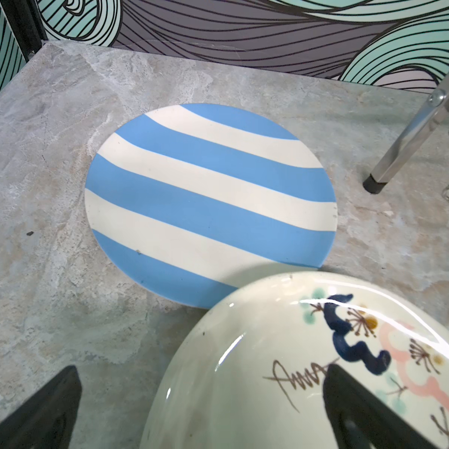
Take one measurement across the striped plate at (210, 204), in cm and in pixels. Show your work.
Physical size ≈ 19.9 cm
Edges: (97, 240), (317, 159)
Size in pixels = √((317 − 97)² + (240 − 159)²) = 234 px
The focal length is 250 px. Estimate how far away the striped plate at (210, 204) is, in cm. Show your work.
Depth = focal length × physical size / size in pixels = 250 × 19.9 / 234 = 21.3 cm
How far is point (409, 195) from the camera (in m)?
0.23
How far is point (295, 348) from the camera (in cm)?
14.7
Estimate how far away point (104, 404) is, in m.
0.13
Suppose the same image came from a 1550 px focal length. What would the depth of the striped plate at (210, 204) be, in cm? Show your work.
Depth = focal length × physical size / size in pixels = 1550 × 19.9 / 234 = 131.8 cm
